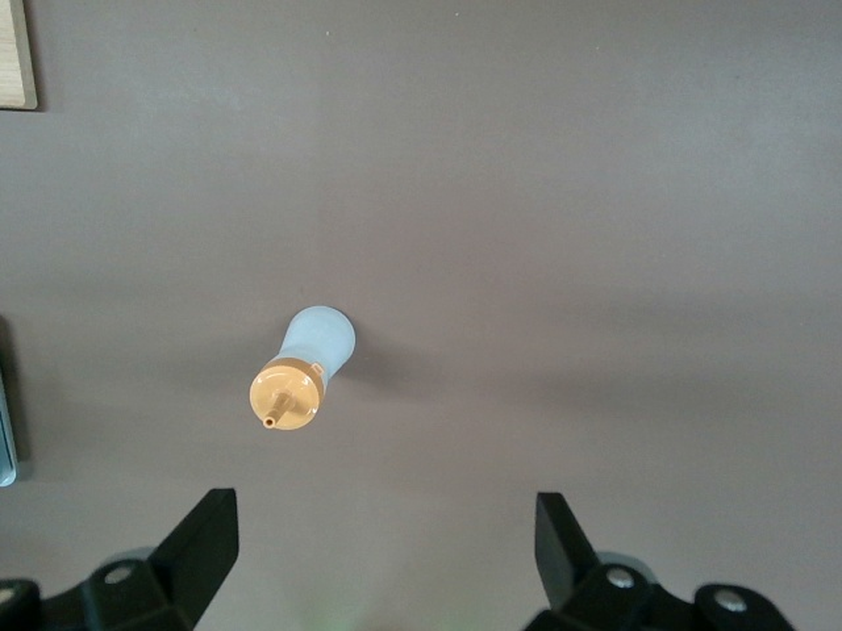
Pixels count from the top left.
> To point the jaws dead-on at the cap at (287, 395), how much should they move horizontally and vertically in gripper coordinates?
8.9 centimetres left, 2.2 centimetres down
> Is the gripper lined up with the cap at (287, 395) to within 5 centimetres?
nope
